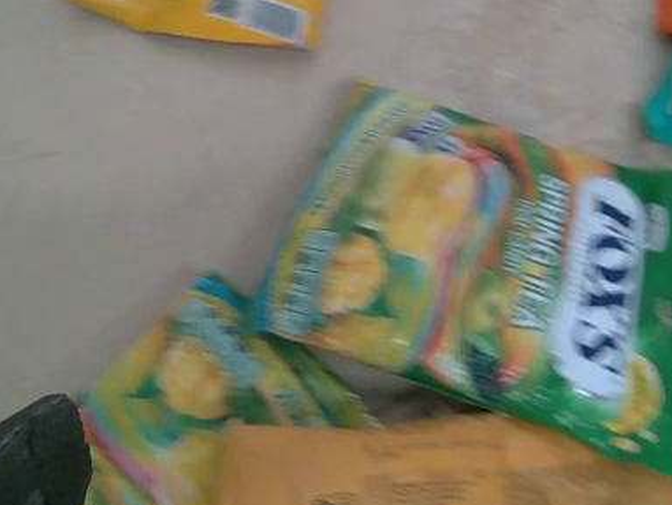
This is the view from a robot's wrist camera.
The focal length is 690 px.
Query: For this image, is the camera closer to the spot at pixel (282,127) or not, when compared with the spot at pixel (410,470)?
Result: No.
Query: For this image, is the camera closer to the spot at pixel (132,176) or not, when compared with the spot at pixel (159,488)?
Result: No.
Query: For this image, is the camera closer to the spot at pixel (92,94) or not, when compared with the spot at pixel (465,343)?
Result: No.
